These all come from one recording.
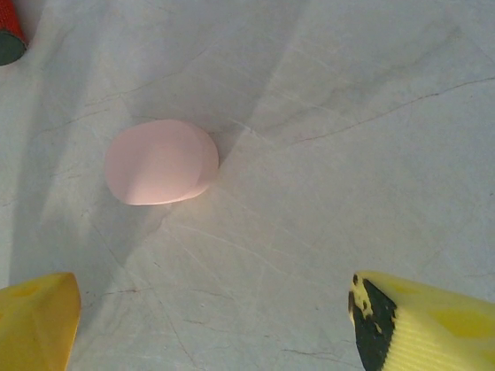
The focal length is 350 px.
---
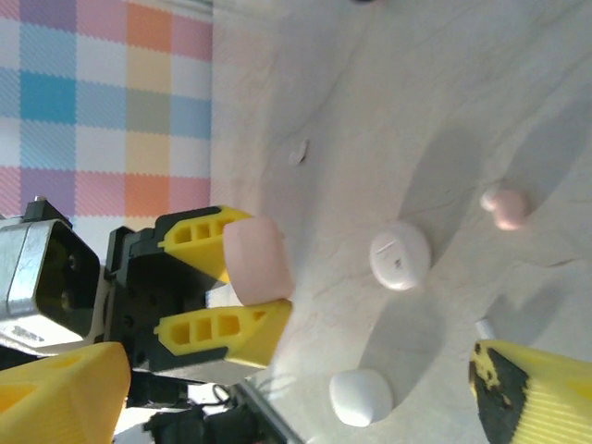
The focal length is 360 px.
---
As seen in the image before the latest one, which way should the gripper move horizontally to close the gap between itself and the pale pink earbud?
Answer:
Left.
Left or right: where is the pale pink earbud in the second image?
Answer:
Right.
